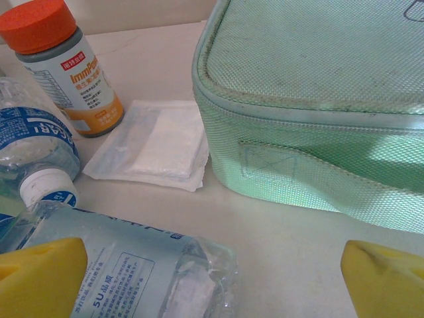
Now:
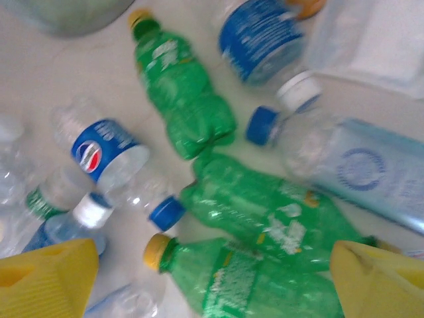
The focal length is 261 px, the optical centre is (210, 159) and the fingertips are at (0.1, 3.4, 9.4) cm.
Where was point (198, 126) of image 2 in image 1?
out of view
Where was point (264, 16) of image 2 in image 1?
[6, 120]
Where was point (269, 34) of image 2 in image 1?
[3, 133]
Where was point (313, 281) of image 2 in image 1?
out of view
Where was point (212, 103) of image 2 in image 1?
out of view
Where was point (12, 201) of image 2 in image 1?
out of view
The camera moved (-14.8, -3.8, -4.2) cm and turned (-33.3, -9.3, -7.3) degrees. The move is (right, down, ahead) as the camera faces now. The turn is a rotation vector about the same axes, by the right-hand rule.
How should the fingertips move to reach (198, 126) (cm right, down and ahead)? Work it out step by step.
In image 1: out of view, so can't triangulate
Depth by eye ≈ 20.5 cm
Right of the camera = (x - centre x) · depth / focal length = (198 - 210) · 20.5 / 261 = -0.9 cm
Down from the camera = (y - centre y) · depth / focal length = (126 - 159) · 20.5 / 261 = -2.6 cm
From the fingertips = (right, down, depth) - fingertips = (-0.9, -2.6, 20.5) - (0.1, 3.4, 9.4) = (-1.0, -6.0, 11.1) cm
If I closed now, would that point be between the fingertips? no
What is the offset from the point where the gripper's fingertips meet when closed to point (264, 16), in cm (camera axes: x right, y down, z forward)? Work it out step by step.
In image 1: (6, 120)
Lens distortion: small
Without the rotation = (6, 120) rotated by (33.3, 9.3, 7.3) degrees = (32, -88)
Shift in x = 32 - 264 = -232 px
Pixels from centre = 32 - 210 = -178 px
Depth = (focal length · move right - pixels from centre · move ahead) / shift = (261 · (-14.8) - (-178) · (-4.2)) / (-232) = (-3862.8 - 747.6) / (-232) = -4610.4 / (-232) = 19.9 cm
Right of the camera = (x - centre x) · depth / focal length = (264 - 210) · 19.9 / 261 = 4.1 cm
Down from the camera = (y - centre y) · depth / focal length = (16 - 159) · 19.9 / 261 = -10.9 cm
From the fingertips = (right, down, depth) - fingertips = (4.1, -10.9, 19.9) - (0.1, 3.4, 9.4) = (4.0, -14.3, 10.5) cm
If I closed now, would that point be between the fingertips? no
